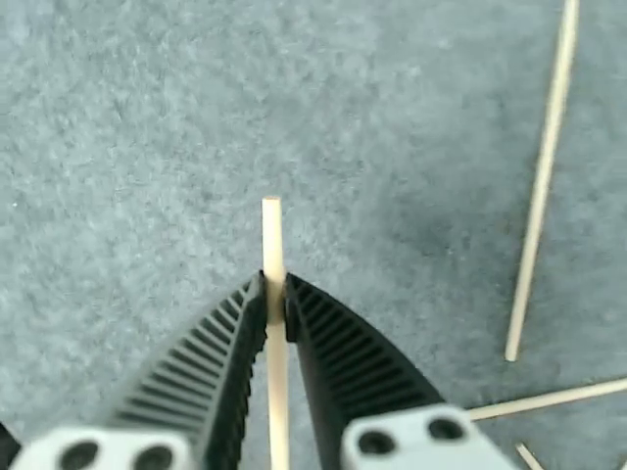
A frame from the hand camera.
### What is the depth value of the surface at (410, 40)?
approximately 0.220 m

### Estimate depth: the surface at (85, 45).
approximately 0.214 m

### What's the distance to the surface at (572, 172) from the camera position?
approximately 0.237 m

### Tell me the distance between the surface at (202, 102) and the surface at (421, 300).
approximately 0.156 m

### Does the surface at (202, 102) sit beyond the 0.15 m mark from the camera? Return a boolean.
true

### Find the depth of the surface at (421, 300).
approximately 0.245 m

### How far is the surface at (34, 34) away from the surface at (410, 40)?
approximately 0.182 m

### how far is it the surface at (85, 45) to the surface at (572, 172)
approximately 0.256 m

